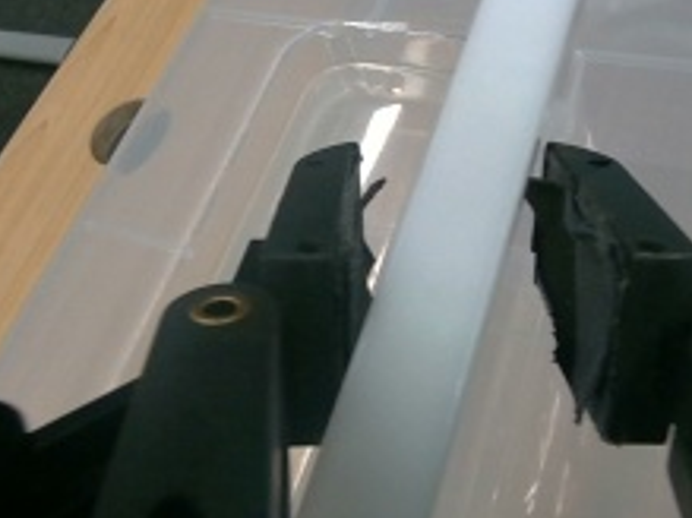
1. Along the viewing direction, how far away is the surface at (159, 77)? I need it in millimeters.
435 mm
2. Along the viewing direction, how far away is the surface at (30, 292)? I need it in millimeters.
388 mm
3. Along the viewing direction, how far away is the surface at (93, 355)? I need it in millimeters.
355 mm
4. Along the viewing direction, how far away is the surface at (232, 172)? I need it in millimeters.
383 mm
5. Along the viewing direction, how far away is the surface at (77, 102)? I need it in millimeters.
450 mm
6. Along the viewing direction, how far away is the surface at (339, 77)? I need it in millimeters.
391 mm
